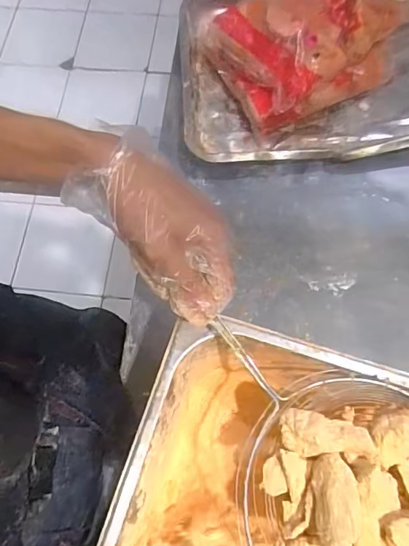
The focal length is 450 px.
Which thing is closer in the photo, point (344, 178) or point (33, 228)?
point (344, 178)

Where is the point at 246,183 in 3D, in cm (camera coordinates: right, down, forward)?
(5.4, -11.6, 57.3)

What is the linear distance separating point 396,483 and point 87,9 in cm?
185.8

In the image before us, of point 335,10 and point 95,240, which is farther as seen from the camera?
point 95,240

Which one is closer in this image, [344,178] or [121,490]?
[121,490]

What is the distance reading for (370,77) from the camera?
1.892 feet

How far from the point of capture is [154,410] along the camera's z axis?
35.7cm

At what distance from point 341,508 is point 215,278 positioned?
0.175 metres

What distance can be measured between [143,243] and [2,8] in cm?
188.9

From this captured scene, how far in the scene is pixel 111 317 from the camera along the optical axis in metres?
0.571

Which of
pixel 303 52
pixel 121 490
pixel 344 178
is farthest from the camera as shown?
pixel 344 178

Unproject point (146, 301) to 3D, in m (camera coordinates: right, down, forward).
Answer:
(-0.068, 0.032, 0.536)

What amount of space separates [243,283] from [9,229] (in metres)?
1.135

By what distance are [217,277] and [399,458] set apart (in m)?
0.192

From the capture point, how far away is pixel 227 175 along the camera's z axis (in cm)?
57.8

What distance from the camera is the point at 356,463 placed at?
348mm

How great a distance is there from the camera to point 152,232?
0.314 m

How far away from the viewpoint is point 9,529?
0.290 metres

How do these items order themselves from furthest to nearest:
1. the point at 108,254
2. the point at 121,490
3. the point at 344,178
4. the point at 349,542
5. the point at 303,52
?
the point at 108,254 → the point at 344,178 → the point at 303,52 → the point at 121,490 → the point at 349,542

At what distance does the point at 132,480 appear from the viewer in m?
0.342

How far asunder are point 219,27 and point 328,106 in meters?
0.176

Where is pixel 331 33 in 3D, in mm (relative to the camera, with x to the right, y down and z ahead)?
(152, -288, 528)

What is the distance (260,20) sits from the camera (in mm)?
521
